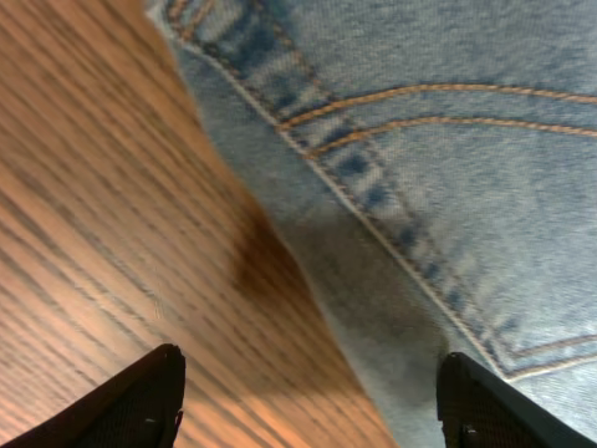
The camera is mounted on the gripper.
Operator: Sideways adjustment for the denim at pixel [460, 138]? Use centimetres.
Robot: right: 4.3 centimetres
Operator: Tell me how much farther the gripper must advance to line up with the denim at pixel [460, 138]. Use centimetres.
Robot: 4.4 centimetres
